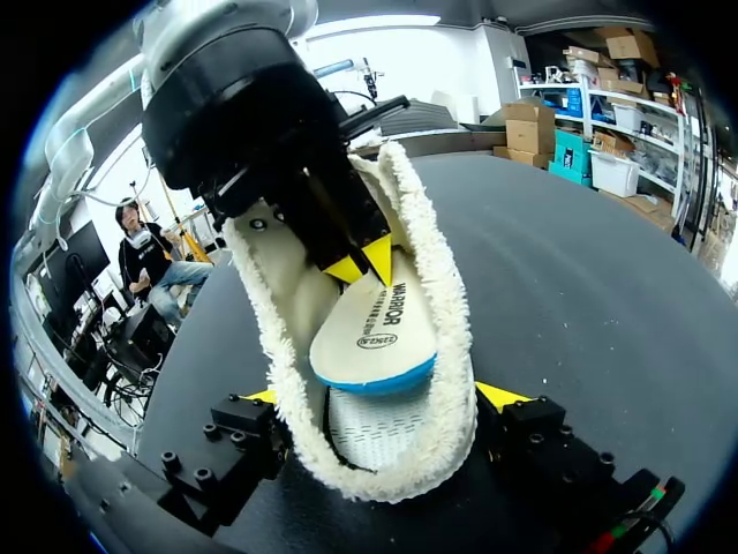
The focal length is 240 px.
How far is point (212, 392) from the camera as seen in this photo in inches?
5.04

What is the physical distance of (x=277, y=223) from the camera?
12.0 cm

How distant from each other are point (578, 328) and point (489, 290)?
0.069 meters

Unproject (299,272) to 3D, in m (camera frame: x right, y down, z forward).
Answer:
(-0.046, -0.011, 0.125)

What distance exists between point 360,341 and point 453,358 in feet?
0.127

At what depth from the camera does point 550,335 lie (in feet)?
0.390

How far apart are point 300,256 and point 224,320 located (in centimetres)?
13.0

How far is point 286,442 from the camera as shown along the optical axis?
7.7cm

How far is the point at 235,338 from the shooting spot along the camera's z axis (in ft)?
0.555

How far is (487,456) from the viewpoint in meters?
0.080

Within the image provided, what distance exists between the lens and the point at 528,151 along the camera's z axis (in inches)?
51.81

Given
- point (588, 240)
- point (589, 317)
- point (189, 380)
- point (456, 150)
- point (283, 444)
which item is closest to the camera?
point (283, 444)

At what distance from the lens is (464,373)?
7.1cm

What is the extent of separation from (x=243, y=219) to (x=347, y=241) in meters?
0.060

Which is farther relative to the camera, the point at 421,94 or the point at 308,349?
the point at 421,94

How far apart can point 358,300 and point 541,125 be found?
1.910m

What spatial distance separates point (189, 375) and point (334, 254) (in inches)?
6.27

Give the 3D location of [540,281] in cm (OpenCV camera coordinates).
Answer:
(11.7, -1.0, 15.6)

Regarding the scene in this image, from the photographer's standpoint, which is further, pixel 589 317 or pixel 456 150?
pixel 456 150

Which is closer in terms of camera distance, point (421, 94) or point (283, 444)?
point (283, 444)

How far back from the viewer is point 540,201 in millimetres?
278

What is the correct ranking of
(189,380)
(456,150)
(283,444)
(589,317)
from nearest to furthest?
(283,444), (589,317), (189,380), (456,150)

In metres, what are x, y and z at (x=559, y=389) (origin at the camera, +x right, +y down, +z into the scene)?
(0.089, 0.048, 0.092)
